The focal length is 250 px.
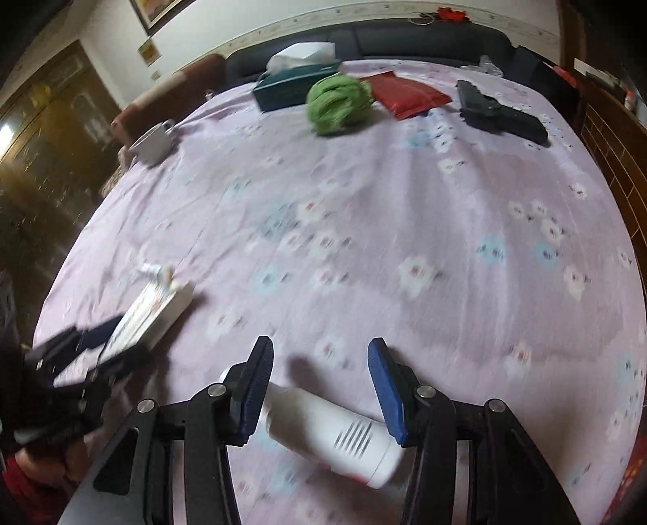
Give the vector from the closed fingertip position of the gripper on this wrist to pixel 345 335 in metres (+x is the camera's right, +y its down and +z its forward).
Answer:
(0.013, -0.006, 0.003)

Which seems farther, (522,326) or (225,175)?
(225,175)

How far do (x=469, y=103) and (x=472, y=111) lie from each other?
0.089 ft

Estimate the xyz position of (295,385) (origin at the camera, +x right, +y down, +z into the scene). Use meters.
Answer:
(-0.013, 0.057, 0.125)

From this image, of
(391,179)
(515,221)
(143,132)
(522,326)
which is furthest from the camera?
(143,132)

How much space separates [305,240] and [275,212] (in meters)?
0.04

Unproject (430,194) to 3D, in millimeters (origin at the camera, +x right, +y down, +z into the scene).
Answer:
(83, -63, 164)

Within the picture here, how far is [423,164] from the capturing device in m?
0.18

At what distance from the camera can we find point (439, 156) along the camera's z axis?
18.2 cm

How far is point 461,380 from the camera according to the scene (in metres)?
0.10

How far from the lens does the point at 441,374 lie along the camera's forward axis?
0.11 meters

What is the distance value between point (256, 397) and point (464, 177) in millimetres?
205

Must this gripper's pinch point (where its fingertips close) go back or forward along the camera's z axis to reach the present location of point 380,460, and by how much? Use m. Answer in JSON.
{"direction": "back", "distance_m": 0.052}

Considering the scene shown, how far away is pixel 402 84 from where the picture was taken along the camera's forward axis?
0.823ft

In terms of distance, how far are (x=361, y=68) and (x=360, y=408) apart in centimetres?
50.9

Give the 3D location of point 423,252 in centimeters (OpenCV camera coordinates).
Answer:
(6.5, -1.6, 14.4)

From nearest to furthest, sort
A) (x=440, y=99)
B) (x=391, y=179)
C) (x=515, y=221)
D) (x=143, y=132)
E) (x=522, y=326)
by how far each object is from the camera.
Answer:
(x=522, y=326) → (x=515, y=221) → (x=391, y=179) → (x=440, y=99) → (x=143, y=132)

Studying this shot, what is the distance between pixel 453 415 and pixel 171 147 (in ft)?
1.83

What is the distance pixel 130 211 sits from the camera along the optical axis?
29.9cm

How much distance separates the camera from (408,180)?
0.580ft

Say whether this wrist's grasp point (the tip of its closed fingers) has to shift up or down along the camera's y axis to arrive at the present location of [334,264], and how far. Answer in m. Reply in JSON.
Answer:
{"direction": "up", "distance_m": 0.046}

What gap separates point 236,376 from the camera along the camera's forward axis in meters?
0.09

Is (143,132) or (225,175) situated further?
(143,132)

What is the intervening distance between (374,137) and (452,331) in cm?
20.2

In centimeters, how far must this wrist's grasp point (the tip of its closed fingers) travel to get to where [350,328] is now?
1.9

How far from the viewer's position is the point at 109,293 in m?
0.21

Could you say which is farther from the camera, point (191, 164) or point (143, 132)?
point (143, 132)
